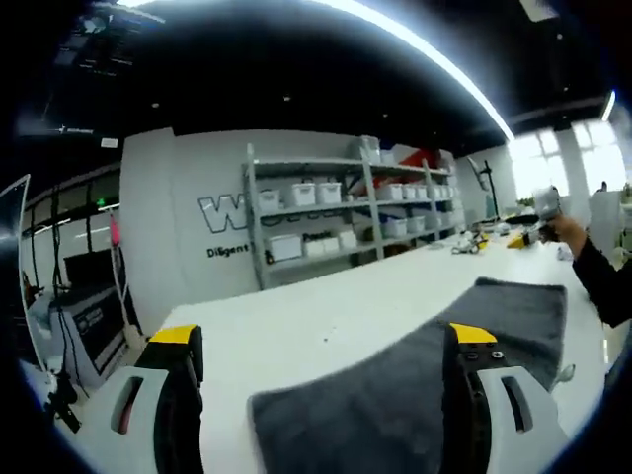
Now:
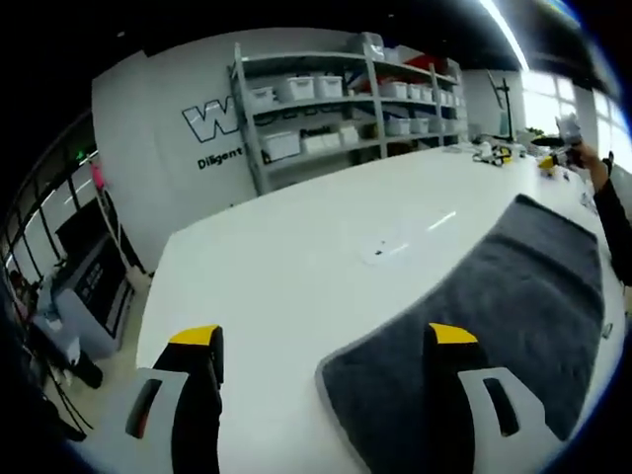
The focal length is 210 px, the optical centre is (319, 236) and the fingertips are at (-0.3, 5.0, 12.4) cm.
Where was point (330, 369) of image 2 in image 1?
[259, 401]
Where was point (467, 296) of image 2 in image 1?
[392, 366]
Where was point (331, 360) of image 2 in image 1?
[261, 395]
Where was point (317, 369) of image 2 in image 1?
[249, 399]
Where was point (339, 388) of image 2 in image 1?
[263, 415]
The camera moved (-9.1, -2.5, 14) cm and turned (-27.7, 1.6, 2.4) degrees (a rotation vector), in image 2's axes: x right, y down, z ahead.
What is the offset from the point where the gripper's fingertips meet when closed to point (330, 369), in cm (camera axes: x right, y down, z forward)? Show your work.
Match in image 1: (259, 401)
Lens distortion: too large to triangulate
Depth ≈ 18.7 cm
Right of the camera ≈ 1.1 cm
Down from the camera ≈ 14.0 cm
Offset = (right, down, depth) - fingertips = (1.1, 14.0, 18.7) - (-0.3, 5.0, 12.4) = (1.4, 9.0, 6.3) cm
Between the fingers? no
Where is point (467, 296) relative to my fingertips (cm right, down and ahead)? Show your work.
Match in image 1: (392, 366)
Lens distortion: too large to triangulate
Depth ≈ 21.8 cm
Right of the camera ≈ 19.6 cm
Down from the camera ≈ 8.0 cm
Offset = (right, down, depth) - fingertips = (19.6, 8.0, 21.8) - (-0.3, 5.0, 12.4) = (19.9, 3.0, 9.4) cm
Between the fingers? no
